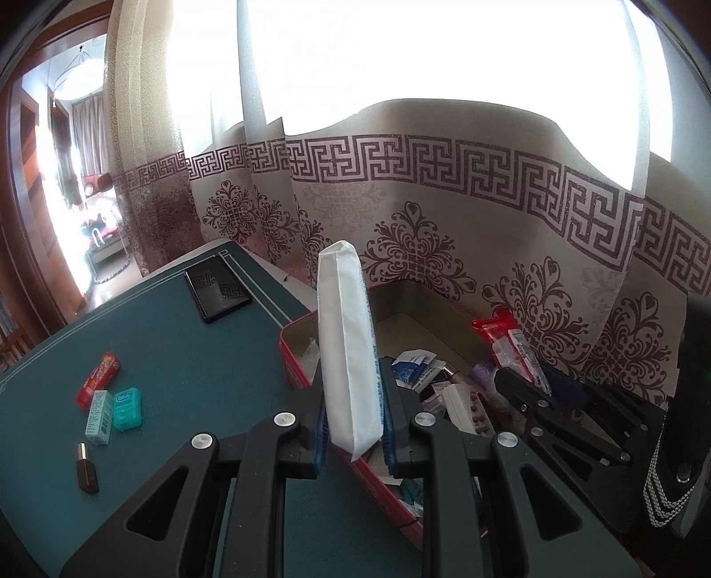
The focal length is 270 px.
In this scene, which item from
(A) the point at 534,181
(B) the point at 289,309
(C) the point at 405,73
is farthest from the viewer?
(B) the point at 289,309

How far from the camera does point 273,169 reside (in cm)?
36.1

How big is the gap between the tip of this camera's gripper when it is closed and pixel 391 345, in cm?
18.9

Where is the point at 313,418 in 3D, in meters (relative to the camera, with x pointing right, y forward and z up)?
(-0.012, 0.081, -0.039)

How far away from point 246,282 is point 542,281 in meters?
0.393

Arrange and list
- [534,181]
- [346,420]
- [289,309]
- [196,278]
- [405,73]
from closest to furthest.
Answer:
1. [346,420]
2. [534,181]
3. [405,73]
4. [289,309]
5. [196,278]

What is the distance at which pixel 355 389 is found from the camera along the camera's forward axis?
8.1 cm

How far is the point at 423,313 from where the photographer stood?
0.328 meters

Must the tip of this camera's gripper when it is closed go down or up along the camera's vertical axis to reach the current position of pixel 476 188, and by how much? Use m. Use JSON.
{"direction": "up", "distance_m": 0.128}

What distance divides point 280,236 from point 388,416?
39.8 centimetres

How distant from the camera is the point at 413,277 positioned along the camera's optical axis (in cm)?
32.1

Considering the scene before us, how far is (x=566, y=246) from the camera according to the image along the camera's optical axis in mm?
140

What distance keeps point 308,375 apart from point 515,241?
216mm

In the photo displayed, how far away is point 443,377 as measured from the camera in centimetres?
23.5

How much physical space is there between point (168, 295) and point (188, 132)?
318 millimetres

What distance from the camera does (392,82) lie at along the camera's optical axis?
0.195 meters

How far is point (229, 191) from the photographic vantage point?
1.587 ft

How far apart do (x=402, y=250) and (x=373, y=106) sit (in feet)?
0.530

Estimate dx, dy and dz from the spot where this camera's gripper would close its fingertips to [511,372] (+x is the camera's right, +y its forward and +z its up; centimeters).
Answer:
(10.3, 1.9, -1.4)

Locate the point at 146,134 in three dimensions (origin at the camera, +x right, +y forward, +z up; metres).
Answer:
(-0.439, 0.384, 0.351)

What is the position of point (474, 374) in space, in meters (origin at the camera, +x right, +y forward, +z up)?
(0.123, 0.245, -0.076)

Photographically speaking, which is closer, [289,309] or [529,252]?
[529,252]

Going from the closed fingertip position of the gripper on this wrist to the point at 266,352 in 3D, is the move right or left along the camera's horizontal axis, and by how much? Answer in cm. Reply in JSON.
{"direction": "left", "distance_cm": 9.8}

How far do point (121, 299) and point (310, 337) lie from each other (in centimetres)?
39.9

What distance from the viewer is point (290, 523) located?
6.28 inches

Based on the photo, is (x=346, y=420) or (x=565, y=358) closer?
(x=346, y=420)
